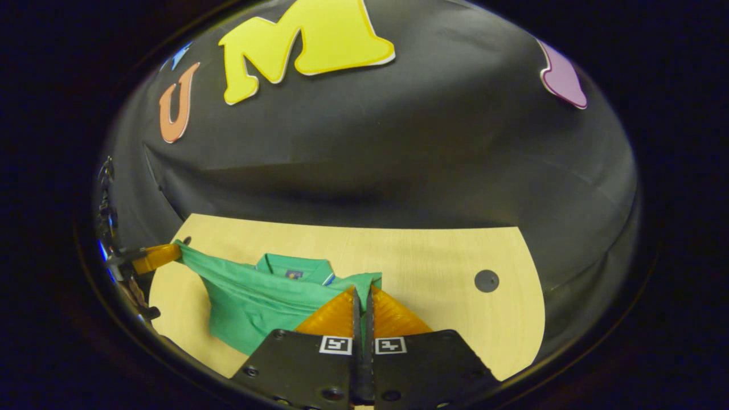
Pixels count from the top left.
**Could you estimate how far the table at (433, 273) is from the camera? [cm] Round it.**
~31 centimeters

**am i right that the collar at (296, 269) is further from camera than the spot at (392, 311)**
yes

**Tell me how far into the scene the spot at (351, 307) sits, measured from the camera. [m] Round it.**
~0.11 meters

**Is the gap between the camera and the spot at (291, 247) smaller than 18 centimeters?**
no

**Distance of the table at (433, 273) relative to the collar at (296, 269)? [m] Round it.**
~0.26 meters

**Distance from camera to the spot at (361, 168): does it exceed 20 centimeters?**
yes

